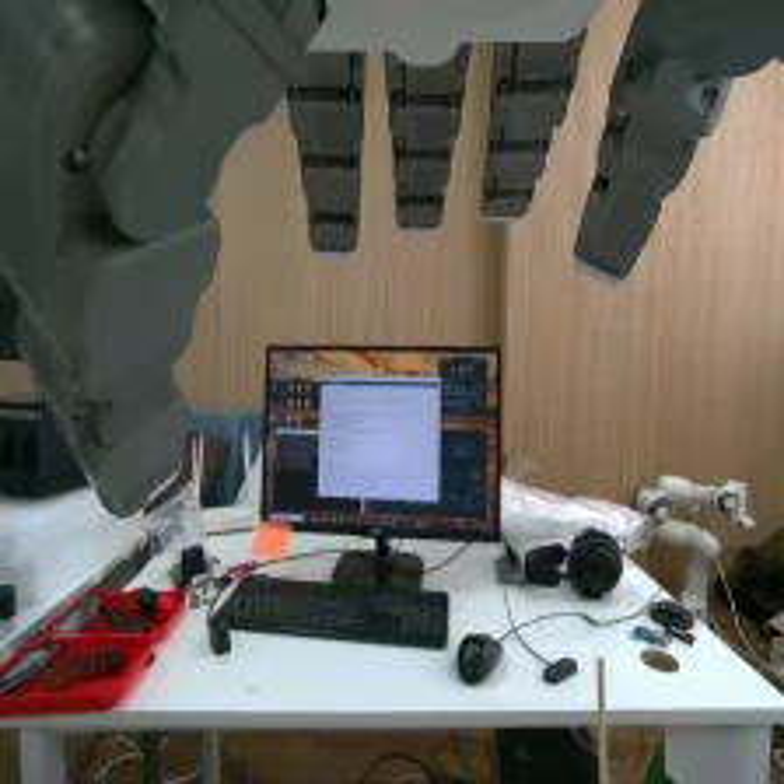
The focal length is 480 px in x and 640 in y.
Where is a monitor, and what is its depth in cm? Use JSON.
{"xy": [386, 446], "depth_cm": 107.2}
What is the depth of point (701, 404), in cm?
269.3
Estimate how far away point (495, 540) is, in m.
1.029
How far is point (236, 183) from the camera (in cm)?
272.6
